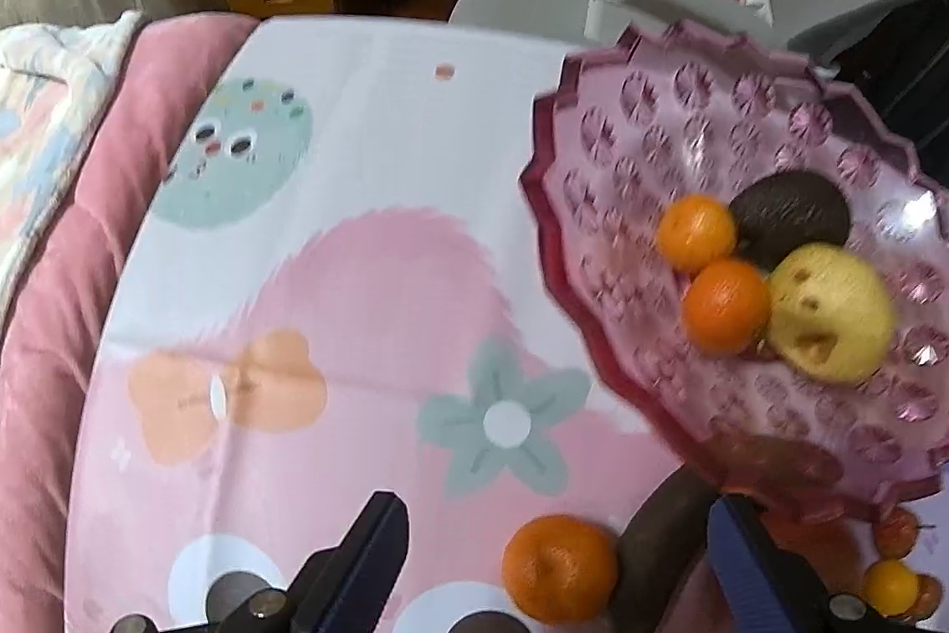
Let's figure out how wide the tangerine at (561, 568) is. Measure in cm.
around 4.5 centimeters
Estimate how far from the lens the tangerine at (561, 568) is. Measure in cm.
around 18.4 centimeters
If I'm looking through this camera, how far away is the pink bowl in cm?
around 25.4 centimeters
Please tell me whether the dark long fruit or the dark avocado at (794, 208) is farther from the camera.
the dark avocado
